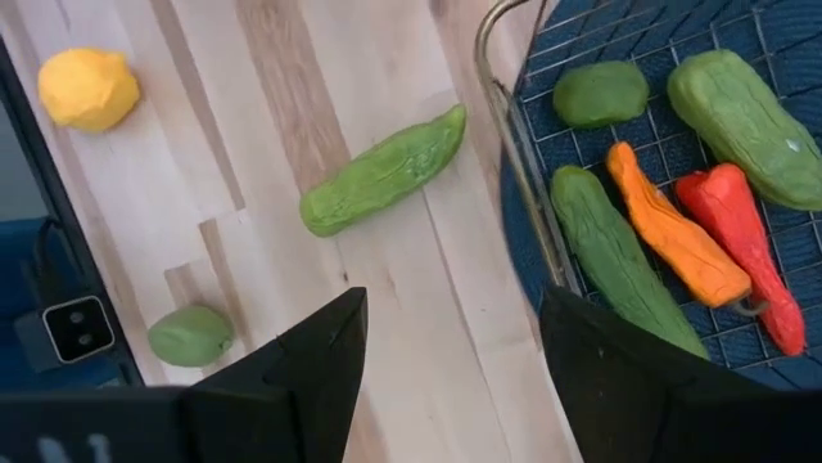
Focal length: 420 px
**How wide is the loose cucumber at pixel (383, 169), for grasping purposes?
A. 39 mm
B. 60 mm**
A

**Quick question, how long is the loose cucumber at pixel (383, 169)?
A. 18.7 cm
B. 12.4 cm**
B

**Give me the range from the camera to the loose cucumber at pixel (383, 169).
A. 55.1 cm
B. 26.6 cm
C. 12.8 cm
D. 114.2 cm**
B

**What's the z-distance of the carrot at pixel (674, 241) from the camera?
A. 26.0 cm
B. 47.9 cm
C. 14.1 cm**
A

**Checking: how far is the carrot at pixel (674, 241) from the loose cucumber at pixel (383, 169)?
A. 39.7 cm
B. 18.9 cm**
B

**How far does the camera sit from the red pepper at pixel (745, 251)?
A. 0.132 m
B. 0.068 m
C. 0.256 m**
C

